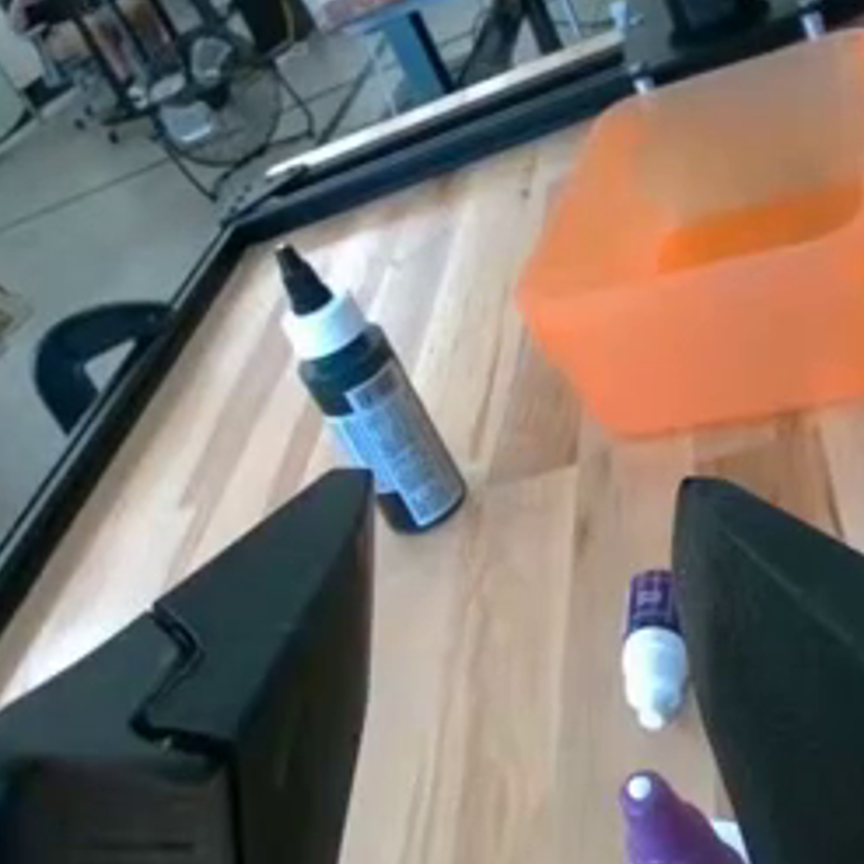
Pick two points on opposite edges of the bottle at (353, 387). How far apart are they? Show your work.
Real size ≈ 3.3 cm
Opposite edges: (318, 408), (397, 363)
Size in the image = √((397 − 318)² + (408 − 363)²) = 91 px
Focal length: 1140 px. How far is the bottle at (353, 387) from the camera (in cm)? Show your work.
Distance from the camera = focal length × real size ÷ size in the image = 1140 × 3.3 ÷ 91 = 41.3 cm
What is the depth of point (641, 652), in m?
0.31
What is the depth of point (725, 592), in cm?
9.3
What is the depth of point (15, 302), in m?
4.32
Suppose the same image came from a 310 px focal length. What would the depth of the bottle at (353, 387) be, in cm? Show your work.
Distance from the camera = focal length × real size ÷ size in the image = 310 × 3.3 ÷ 91 = 11.2 cm
